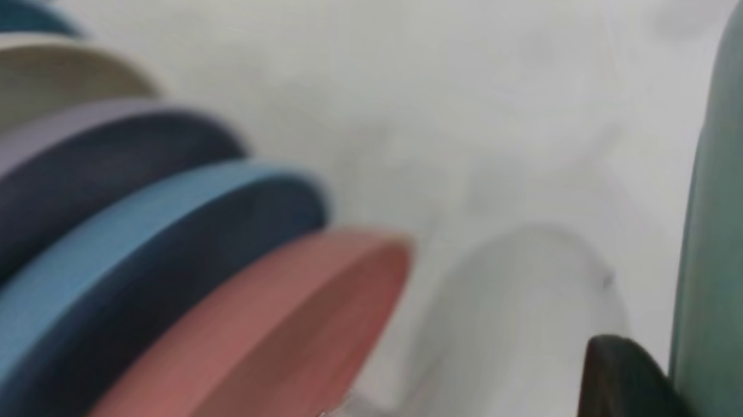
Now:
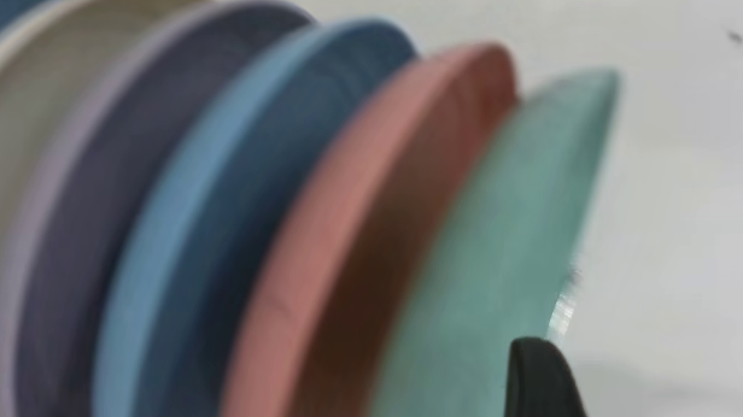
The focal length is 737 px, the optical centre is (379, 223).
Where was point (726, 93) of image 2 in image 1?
[568, 333]
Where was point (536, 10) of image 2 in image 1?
[436, 189]
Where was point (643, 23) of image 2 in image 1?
[521, 241]
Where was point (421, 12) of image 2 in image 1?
[335, 147]
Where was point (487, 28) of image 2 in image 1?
[388, 187]
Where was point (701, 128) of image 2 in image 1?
[537, 356]
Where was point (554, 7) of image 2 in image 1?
[452, 194]
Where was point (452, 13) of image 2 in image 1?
[363, 160]
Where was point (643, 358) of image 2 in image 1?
out of view
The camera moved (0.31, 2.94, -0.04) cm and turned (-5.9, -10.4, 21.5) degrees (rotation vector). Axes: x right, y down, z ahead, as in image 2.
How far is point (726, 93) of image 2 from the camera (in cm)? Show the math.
Match in image 1: (568, 333)
Lens distortion: small
With the camera's turn undone = (568, 333) rotated by (5.9, 10.4, -21.5) degrees = (730, 155)
Parallax in y = 155 - 93 = 62 px
Pixels from centre = 155 - 223 = -68 px
Depth = (focal length · move down - pixels from centre · move ahead) / parallax = (737 · 2.94 - (-68) · (-0.04)) / 62 = (2166.78 - 2.72) / 62 = 2164.06 / 62 = 34.9 cm
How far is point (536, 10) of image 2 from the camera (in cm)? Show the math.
Match in image 1: (436, 189)
Lens distortion: small
With the camera's turn undone = (436, 189) rotated by (5.9, 10.4, -21.5) degrees = (541, 67)
Parallax in y = 67 - 10 = 57 px
Pixels from centre = 67 - 223 = -156 px
Depth = (focal length · move down - pixels from centre · move ahead) / parallax = (737 · 2.94 - (-156) · (-0.04)) / 57 = (2166.78 - 6.24) / 57 = 2160.54 / 57 = 37.9 cm
